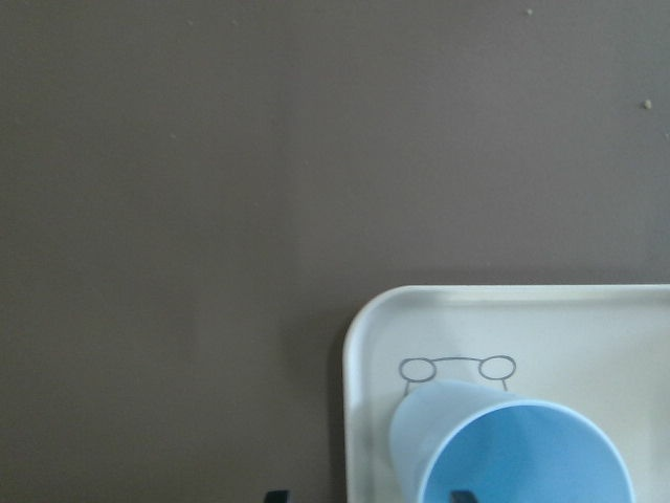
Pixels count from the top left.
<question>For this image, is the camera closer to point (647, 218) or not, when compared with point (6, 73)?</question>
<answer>No</answer>
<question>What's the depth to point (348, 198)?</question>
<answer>Approximately 24.3 centimeters</answer>
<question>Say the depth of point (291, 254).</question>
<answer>Approximately 23.8 centimeters</answer>
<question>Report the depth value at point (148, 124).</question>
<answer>Approximately 23.3 centimeters</answer>
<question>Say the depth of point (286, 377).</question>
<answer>Approximately 23.5 centimeters</answer>
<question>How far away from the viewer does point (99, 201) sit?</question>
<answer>Approximately 22.9 centimeters</answer>
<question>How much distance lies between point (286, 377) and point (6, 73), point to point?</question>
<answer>Approximately 19.4 centimeters</answer>
